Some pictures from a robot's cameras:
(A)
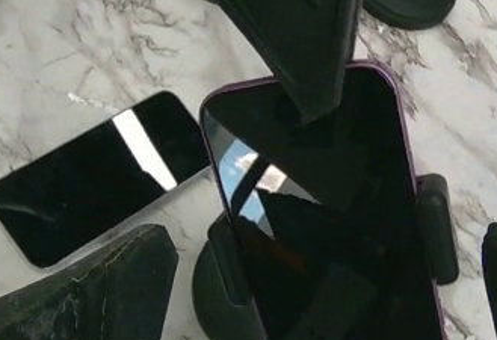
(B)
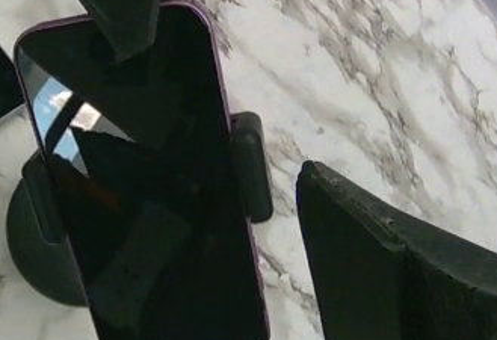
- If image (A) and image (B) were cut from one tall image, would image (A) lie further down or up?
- Up.
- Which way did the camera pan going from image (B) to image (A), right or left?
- Left.
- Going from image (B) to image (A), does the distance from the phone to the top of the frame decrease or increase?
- Increase.
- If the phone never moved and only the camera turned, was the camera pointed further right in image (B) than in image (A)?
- Yes.
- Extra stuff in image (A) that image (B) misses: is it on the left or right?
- Left.
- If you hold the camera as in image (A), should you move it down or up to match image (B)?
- Down.
